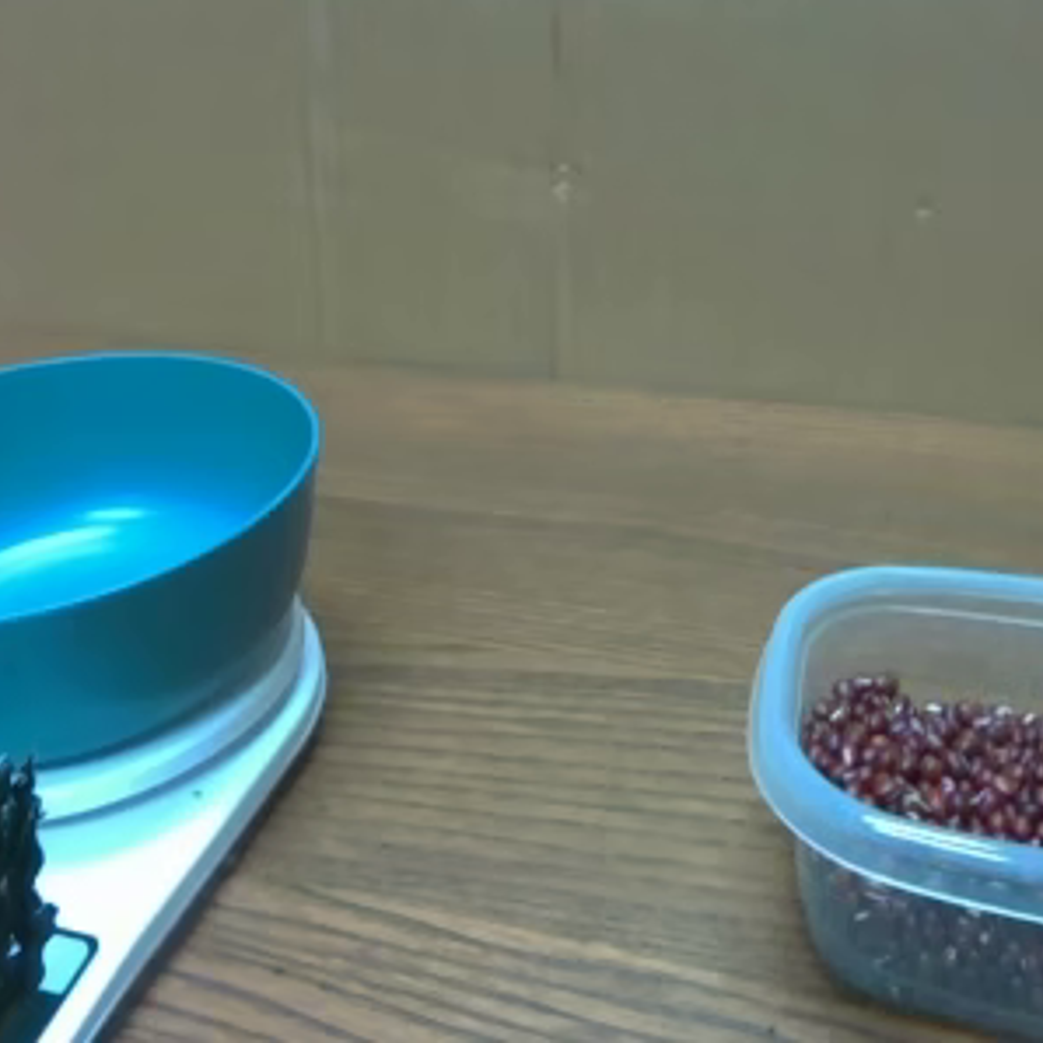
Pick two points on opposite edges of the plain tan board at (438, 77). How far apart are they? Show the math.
Actual size ≈ 12.7 cm
Edges: (326, 79), (550, 77)
Size in pixels = √((550 − 326)² + (79 − 77)²) = 224 px
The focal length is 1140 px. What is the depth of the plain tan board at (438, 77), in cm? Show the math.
Depth = focal length × actual size ÷ size in pixels = 1140 × 12.7 ÷ 224 = 64.6 cm
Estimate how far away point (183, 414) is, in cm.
41.1
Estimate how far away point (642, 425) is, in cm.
60.5
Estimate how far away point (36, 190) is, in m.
0.697
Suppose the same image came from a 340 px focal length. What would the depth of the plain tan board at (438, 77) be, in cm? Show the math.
Depth = focal length × actual size ÷ size in pixels = 340 × 12.7 ÷ 224 = 19.3 cm
